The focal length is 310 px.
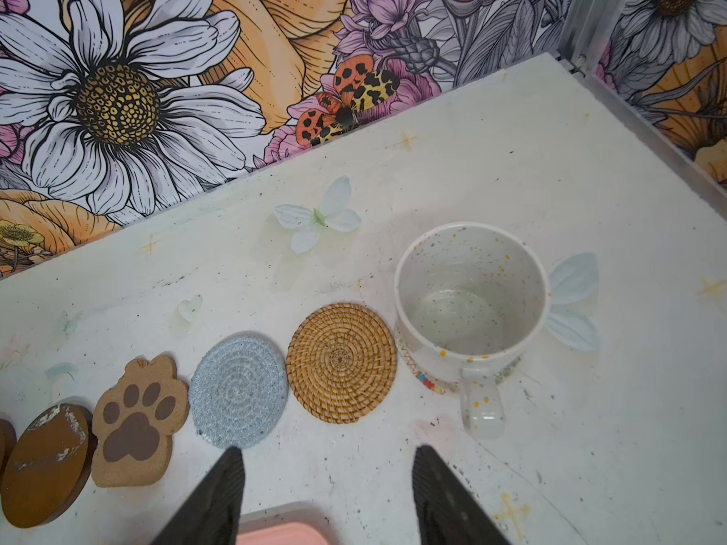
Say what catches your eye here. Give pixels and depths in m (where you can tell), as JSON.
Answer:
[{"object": "speckled white cup", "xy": [471, 302], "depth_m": 0.283}, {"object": "pale woven coaster", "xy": [421, 375]}]

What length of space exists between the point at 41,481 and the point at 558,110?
67.1 centimetres

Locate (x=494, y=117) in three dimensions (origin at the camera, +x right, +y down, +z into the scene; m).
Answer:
(0.153, -0.173, 0.395)

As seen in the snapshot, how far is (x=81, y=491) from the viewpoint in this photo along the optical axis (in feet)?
0.876

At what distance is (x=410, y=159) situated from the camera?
38.8 centimetres

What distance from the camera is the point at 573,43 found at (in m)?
0.450

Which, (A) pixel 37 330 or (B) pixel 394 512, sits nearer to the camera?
(B) pixel 394 512

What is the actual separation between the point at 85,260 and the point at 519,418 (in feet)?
1.886

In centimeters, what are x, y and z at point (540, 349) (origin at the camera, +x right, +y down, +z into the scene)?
(14.5, 6.0, 27.2)

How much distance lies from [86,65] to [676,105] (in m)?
0.637

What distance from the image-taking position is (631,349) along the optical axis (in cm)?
26.3

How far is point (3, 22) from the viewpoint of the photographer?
0.259 meters

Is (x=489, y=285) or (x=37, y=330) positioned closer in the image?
(x=489, y=285)

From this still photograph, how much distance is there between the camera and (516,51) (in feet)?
1.521

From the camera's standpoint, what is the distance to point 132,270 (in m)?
0.386

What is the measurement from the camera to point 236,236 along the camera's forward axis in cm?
38.2

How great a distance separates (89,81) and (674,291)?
23.47 inches

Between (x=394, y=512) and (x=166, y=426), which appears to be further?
(x=166, y=426)
